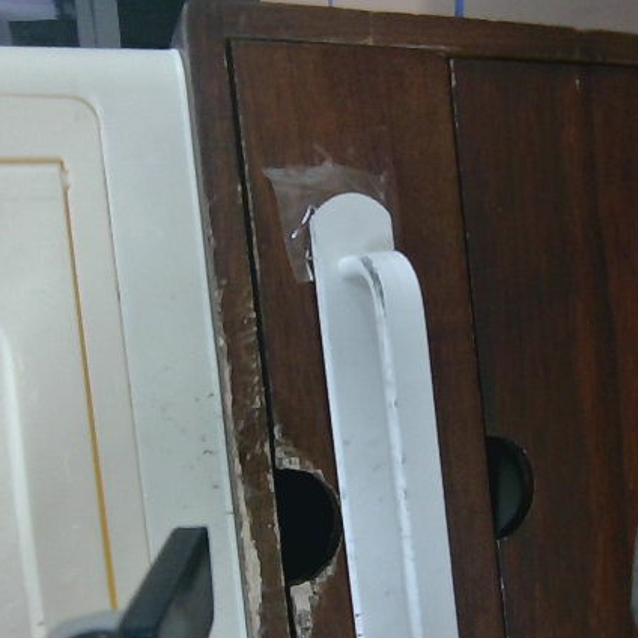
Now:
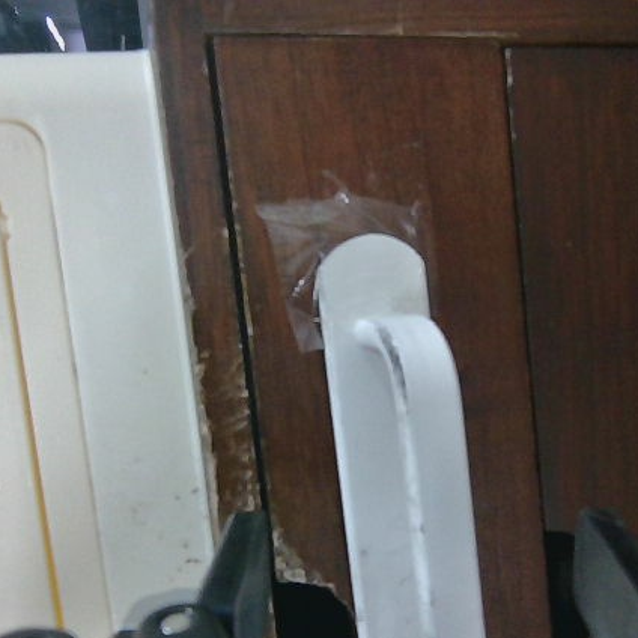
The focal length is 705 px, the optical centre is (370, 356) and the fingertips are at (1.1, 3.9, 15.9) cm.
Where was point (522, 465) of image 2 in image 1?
[468, 381]
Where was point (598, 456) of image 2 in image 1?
[525, 377]
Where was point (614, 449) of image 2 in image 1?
[538, 372]
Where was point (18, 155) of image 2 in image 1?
[78, 124]
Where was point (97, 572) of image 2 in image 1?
[132, 457]
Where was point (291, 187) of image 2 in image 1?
[289, 156]
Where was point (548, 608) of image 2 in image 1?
[489, 498]
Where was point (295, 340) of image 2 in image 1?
[292, 273]
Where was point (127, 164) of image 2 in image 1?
[162, 134]
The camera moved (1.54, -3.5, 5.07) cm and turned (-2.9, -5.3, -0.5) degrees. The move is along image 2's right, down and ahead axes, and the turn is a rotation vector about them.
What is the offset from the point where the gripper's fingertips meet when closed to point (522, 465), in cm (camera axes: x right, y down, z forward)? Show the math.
In image 1: (468, 381)
Lens distortion: small
With the camera's turn undone = (468, 381) rotated by (2.9, 5.3, 0.5) degrees = (535, 347)
Parallax in y = 347 − 465 = -118 px
Pixels from centre = 347 − 356 = -9 px
Depth = (focal length × move down − pixels from centre × move ahead) / parallax = (705 × (-3.5) − (-9) × 5.07) / (-118) = (-2467.5 − (-45.63)) / (-118) = -2421.87 / (-118) = 20.5 cm
Right of the camera = (x − centre x) × depth / focal length = (522 − 370) × 20.5 / 705 = 4.4 cm
Down from the camera = (y − centre y) × depth / focal length = (465 − 356) × 20.5 / 705 = 3.2 cm
From the fingertips = (right, down, depth) − fingertips = (4.4, 3.2, 20.5) − (1.1, 3.9, 15.9) = (3.3, -0.7, 4.6) cm
Between the fingers? no
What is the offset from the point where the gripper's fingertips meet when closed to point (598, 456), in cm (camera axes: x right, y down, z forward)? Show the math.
In image 1: (525, 377)
Lens distortion: small
With the camera's turn undone = (525, 377) rotated by (2.9, 5.3, 0.5) degrees = (595, 343)
Parallax in y = 343 − 456 = -113 px
Pixels from centre = 343 − 356 = -13 px
Depth = (focal length × move down − pixels from centre × move ahead) / parallax = (705 × (-3.5) − (-13) × 5.07) / (-113) = (-2467.5 − (-65.91)) / (-113) = -2401.59 / (-113) = 21.3 cm
Right of the camera = (x − centre x) × depth / focal length = (598 − 370) × 21.3 / 705 = 6.9 cm
Down from the camera = (y − centre y) × depth / focal length = (456 − 356) × 21.3 / 705 = 3.0 cm
From the fingertips = (right, down, depth) − fingertips = (6.9, 3.0, 21.3) − (1.1, 3.9, 15.9) = (5.8, -0.9, 5.4) cm
Between the fingers? no
